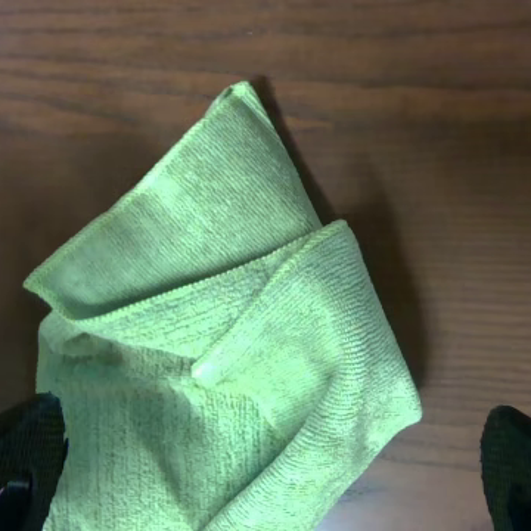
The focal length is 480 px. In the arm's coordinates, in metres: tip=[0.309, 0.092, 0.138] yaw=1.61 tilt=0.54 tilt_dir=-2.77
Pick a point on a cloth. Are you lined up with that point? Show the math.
Cloth: at (251, 441)
Where the gripper would land: (329, 355)
Error right in the picture: about -0.035 m
Error up in the picture: about -0.039 m
Picture right, in the arm's axes = (cos(yaw), sin(yaw)) = (cos(1.61), sin(1.61)) = (-0.039, 0.999)
Picture up, in the arm's axes = (-sin(yaw), cos(yaw)) = (-0.999, -0.039)
Move = error right * picture right + error up * picture up = -0.035 * (-0.039, 0.999) + (-0.039) * (-0.999, -0.039) = (0.040, -0.033) m
Target = tip + move = (0.309, 0.092) + (0.040, -0.033) = (0.349, 0.059) m
Length of the move = sqrt(0.040^2 + (-0.033)^2) = 0.052 m
Lined up (within 0.02 m)? 0.052 >= 0.02, so no
